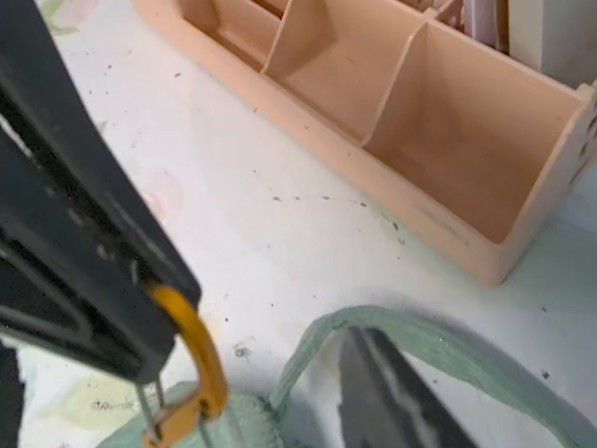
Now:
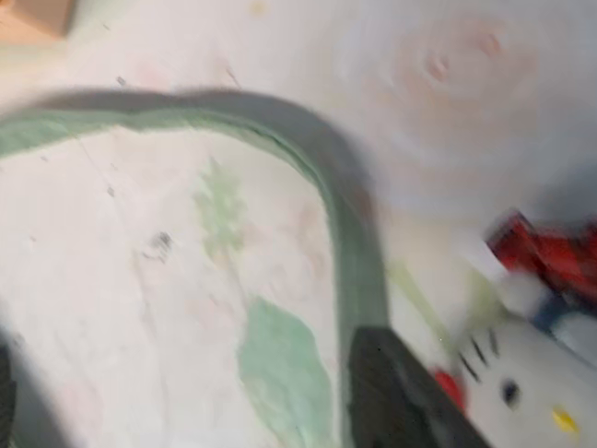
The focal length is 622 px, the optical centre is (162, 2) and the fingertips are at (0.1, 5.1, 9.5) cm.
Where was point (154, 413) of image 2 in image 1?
out of view
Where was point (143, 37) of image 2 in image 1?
[583, 351]
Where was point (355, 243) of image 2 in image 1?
out of view
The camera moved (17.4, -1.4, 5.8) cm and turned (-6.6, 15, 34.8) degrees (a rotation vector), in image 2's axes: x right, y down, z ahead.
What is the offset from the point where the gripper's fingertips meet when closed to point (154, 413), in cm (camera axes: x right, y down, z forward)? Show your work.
In image 1: out of view, so can't triangulate
Depth: about 23.7 cm
Right of the camera: about -0.3 cm
Down from the camera: about 14.6 cm
Offset = (right, down, depth) - fingertips = (-0.3, 14.6, 23.7) - (0.1, 5.1, 9.5) = (-0.4, 9.5, 14.2) cm
Between the fingers? no
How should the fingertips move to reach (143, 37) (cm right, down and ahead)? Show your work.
In image 1: (583, 351)
Lens distortion: small
With the camera's turn undone = (583, 351) rotated by (6.6, -15, -34.8) degrees = (454, 21)
Disparity in x = 454 - 143 = 311 px
Pixels from centre = 454 - 162 = 292 px
Depth = (focal length * move right - pixels from centre * move ahead) / disparity = (622 * 17.4 - 292 * 5.8) / 311 = (10822.8 - 1693.6) / 311 = 9129.2 / 311 = 29.4 cm
Right of the camera = (x - centre x) * depth / focal length = (143 - 162) * 29.4 / 622 = -0.9 cm
Down from the camera = (y - centre y) * depth / focal length = (37 - 2) * 29.4 / 622 = 1.7 cm
Offset = (right, down, depth) - fingertips = (-0.9, 1.7, 29.4) - (0.1, 5.1, 9.5) = (-1.0, -3.4, 19.9) cm
Between the fingers? no
